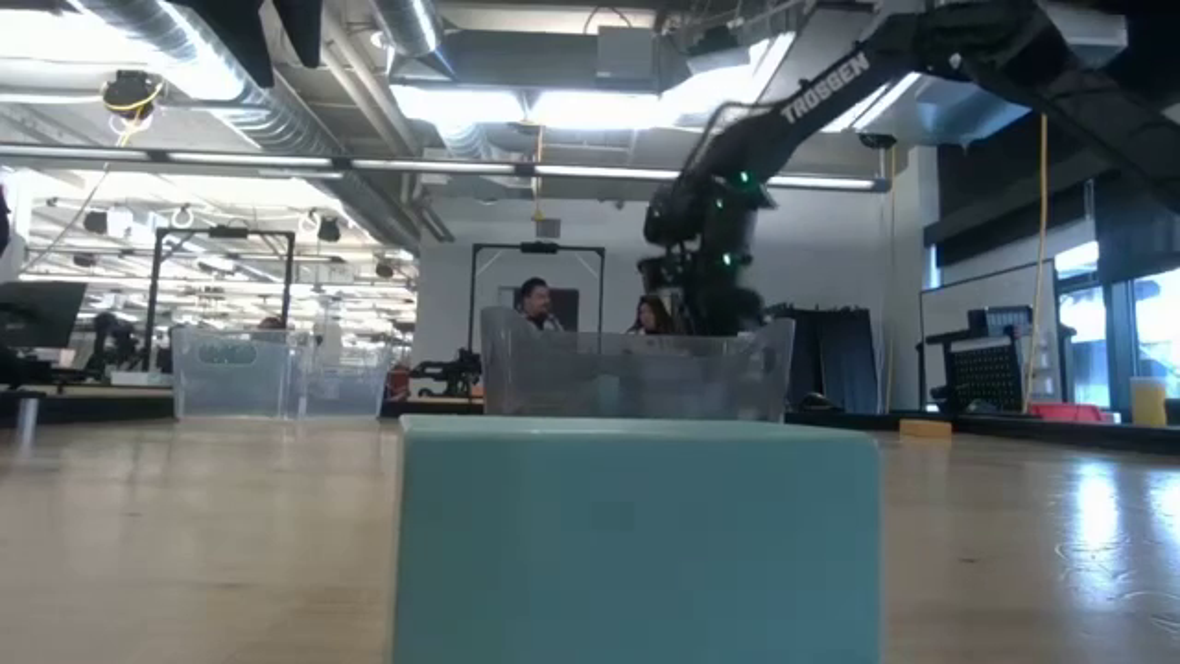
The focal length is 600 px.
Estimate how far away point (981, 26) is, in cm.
49.0
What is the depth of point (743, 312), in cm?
58.9
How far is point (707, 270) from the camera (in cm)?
65.8
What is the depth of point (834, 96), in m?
0.592
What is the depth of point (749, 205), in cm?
65.9
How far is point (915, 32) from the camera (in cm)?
54.0
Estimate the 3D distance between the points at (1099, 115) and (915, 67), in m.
0.171
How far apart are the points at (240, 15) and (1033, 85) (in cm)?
59.5
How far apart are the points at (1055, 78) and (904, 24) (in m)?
0.136
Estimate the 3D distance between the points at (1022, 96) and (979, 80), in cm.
4.6
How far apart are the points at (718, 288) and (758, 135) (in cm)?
17.9
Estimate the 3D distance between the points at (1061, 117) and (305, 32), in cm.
56.5
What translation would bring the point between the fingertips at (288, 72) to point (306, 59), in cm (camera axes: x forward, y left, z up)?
-1.5, -1.9, 0.2
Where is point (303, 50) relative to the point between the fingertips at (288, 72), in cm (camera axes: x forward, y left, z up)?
-1.8, -1.9, 0.7
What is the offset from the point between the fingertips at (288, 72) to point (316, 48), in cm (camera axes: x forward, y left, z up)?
-0.9, -2.3, 1.2
